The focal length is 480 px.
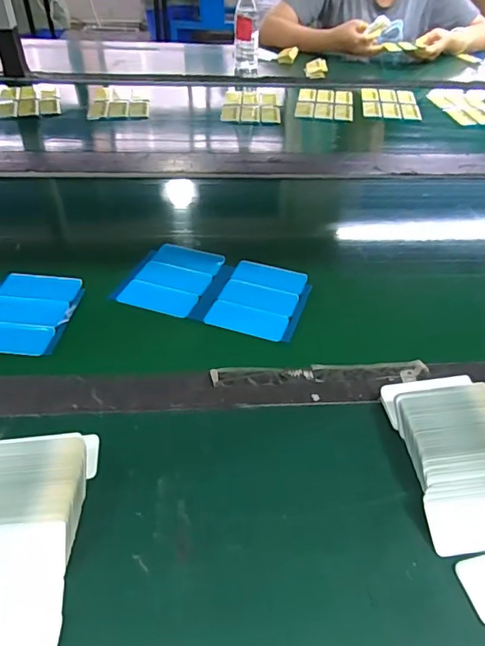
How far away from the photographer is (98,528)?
326mm

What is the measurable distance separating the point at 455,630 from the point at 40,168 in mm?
778

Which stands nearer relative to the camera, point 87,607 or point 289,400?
point 87,607

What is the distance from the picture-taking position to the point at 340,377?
0.44 metres

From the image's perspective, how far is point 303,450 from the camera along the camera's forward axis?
37.1 cm

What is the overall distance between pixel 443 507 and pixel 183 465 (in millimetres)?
188

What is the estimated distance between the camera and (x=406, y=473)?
1.196 feet

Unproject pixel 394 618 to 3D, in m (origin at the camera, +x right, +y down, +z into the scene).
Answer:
(0.095, 0.184, 0.297)

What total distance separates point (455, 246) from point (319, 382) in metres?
0.32

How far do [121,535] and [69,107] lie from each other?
97.1cm

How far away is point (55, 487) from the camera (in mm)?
324

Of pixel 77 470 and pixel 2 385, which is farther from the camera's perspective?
pixel 2 385

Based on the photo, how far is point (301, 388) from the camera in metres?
0.42

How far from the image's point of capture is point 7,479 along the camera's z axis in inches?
12.81

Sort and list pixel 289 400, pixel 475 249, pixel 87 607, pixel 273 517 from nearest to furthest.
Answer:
pixel 87 607, pixel 273 517, pixel 289 400, pixel 475 249

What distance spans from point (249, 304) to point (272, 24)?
1.22 metres

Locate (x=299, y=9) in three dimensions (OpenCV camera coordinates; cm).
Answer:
(18.0, -99.0, 153.2)

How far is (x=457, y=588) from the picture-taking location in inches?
11.96

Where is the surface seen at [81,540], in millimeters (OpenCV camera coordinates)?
(-106, 143, 319)

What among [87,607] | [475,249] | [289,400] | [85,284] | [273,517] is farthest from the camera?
[475,249]

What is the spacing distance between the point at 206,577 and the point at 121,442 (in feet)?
0.40

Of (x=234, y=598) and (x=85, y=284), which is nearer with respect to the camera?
(x=234, y=598)

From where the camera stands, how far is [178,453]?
369 millimetres
